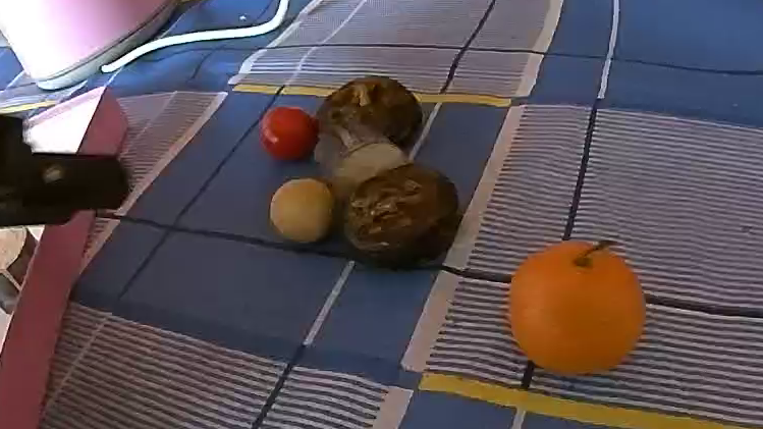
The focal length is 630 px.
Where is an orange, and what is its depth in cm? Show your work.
Position in the image: (573, 297)
Edges: (508, 307), (644, 307)
Span in the image = 644 - 508 = 136 px
Actual span ≈ 3.9 cm
Depth = focal length * actual span / span in the image = 630 * 3.9 / 136 = 18.1 cm
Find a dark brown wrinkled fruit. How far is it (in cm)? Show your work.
Position in the image: (402, 214)
Edges: (346, 235), (458, 198)
Span in the image = sqrt((458 - 346)^2 + (235 - 198)^2) = 118 px
Actual span ≈ 4.2 cm
Depth = focal length * actual span / span in the image = 630 * 4.2 / 118 = 22.4 cm
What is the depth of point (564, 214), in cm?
23.7
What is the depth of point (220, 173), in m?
0.286
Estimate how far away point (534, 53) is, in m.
0.317
